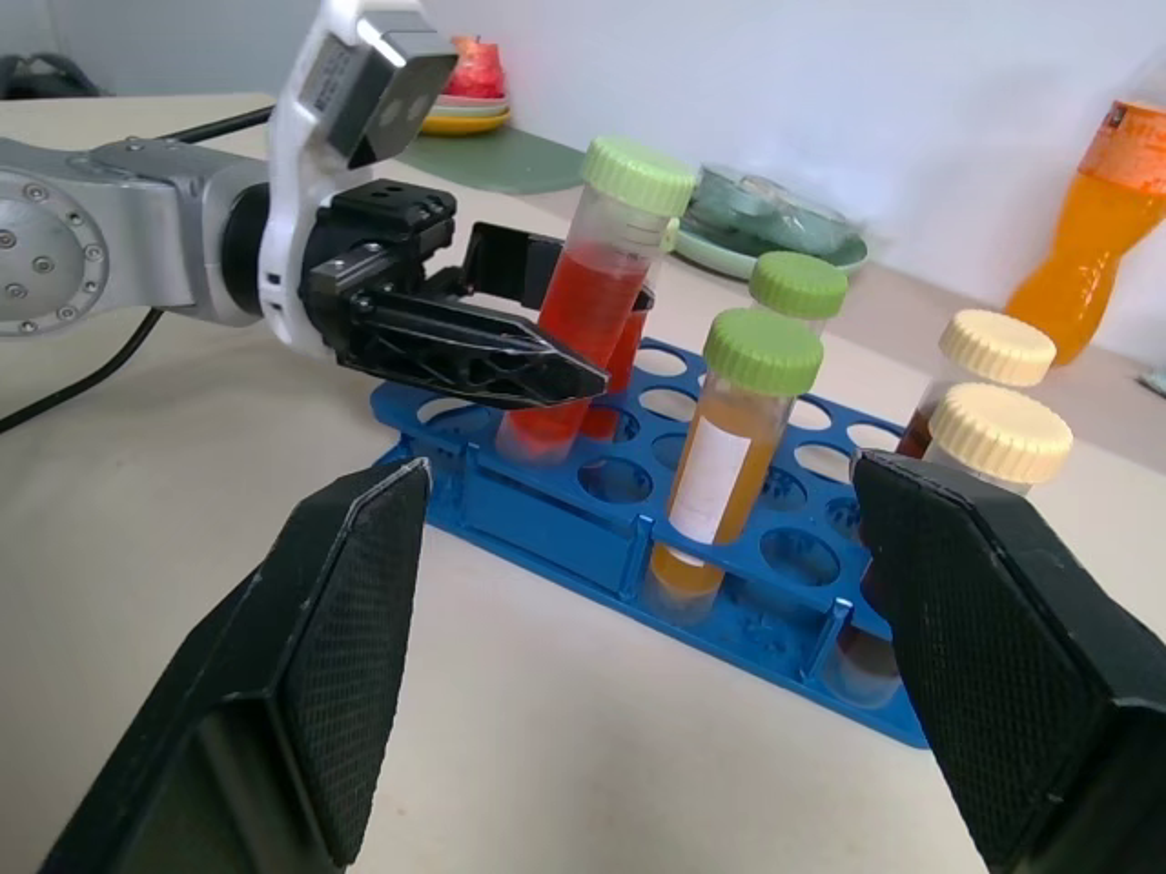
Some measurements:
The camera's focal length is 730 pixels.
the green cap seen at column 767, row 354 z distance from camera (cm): 20.0
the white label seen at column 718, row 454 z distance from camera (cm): 21.8
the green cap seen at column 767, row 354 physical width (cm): 3.2
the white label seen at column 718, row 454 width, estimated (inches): 0.6
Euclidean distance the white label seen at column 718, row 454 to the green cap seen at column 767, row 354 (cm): 3.5
